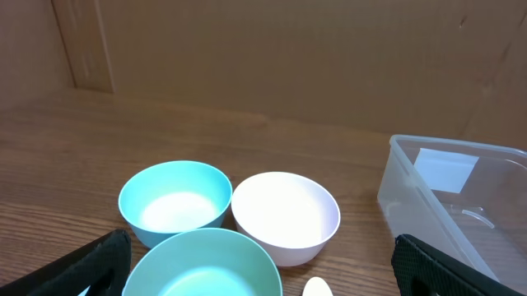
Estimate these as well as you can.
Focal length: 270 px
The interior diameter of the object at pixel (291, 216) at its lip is 11.5 cm.
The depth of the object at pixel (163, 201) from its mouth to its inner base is 4.6 cm.
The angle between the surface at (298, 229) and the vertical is 81 degrees.
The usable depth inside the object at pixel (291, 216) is 4.6 cm.
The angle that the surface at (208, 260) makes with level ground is 66 degrees.
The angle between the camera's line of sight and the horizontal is 30 degrees.
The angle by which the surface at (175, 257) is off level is 72 degrees.
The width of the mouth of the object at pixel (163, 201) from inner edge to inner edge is 11.7 cm.
